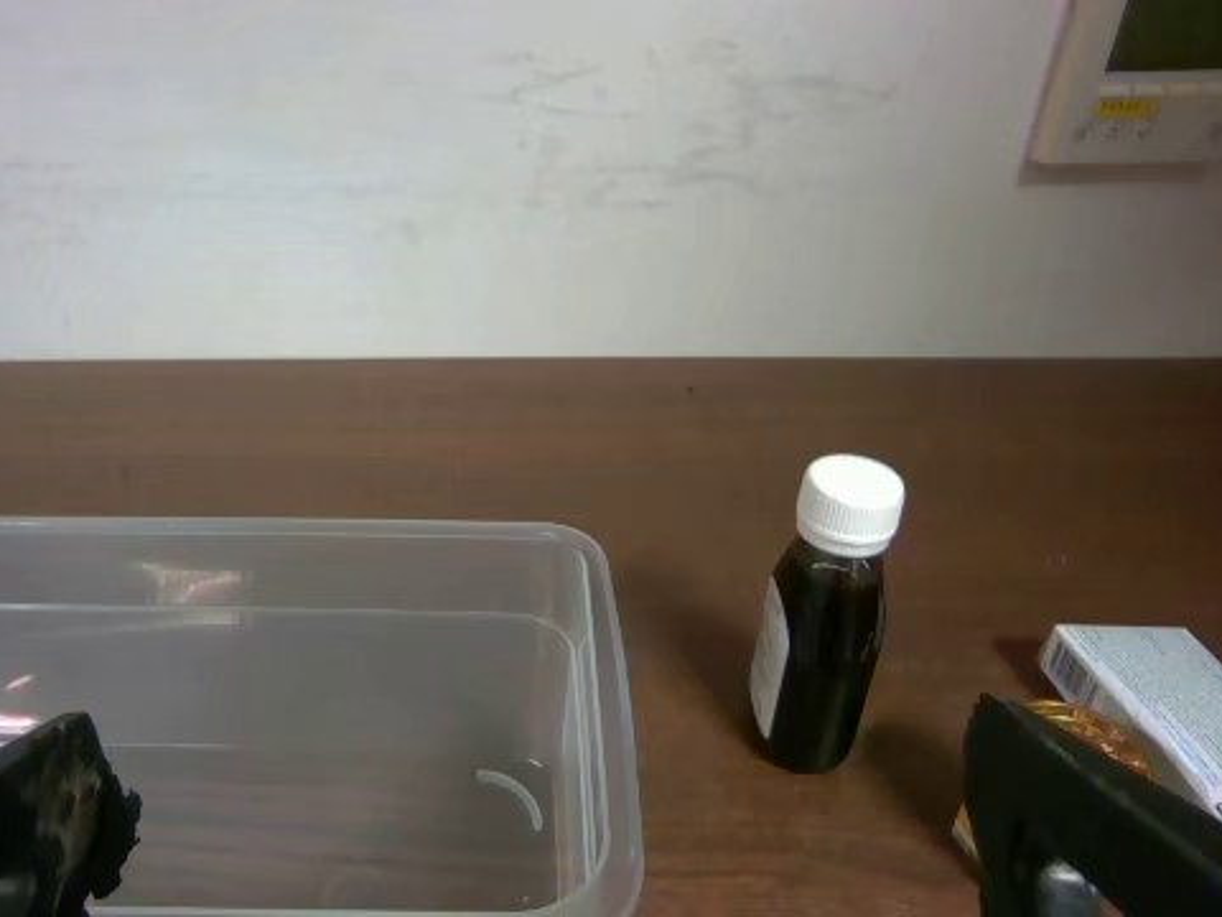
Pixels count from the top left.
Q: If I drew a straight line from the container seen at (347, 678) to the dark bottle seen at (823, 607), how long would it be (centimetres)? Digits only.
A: 16.4
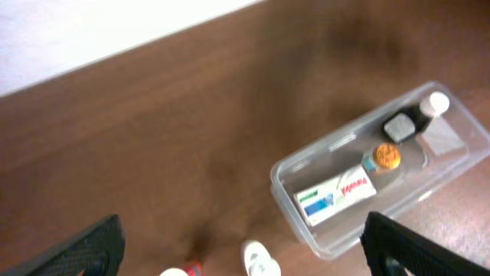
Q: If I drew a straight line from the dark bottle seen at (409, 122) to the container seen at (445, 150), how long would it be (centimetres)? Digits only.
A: 11.6
